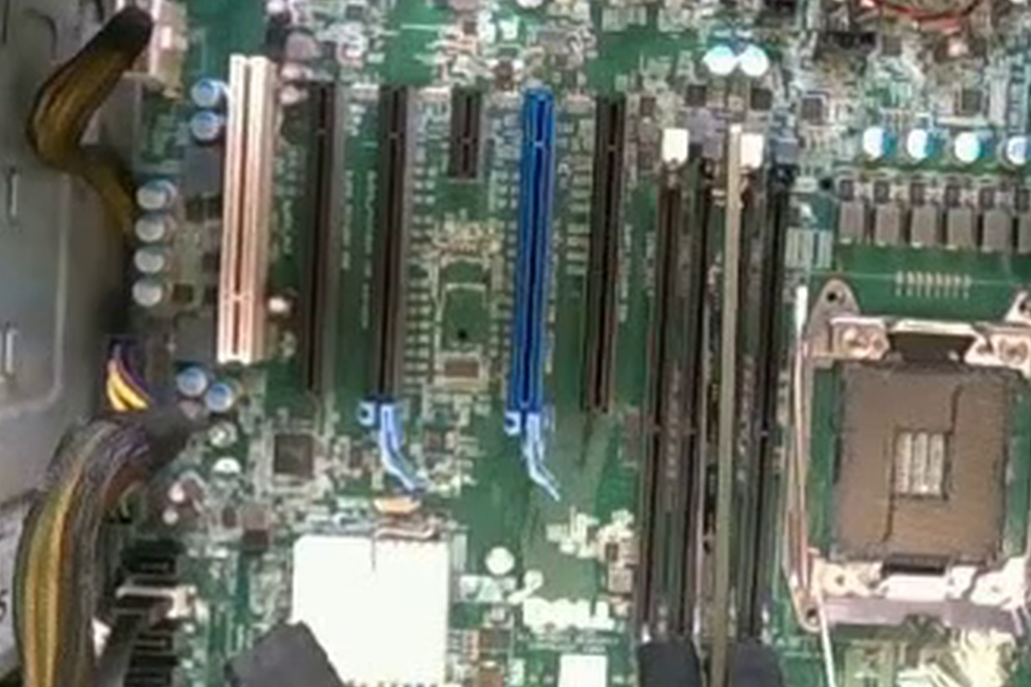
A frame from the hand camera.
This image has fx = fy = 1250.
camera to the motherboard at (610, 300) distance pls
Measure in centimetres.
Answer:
35.2 cm.
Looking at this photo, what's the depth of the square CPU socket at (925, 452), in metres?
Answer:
Roughly 0.358 m.
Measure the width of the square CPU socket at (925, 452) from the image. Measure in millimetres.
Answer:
49 mm wide.
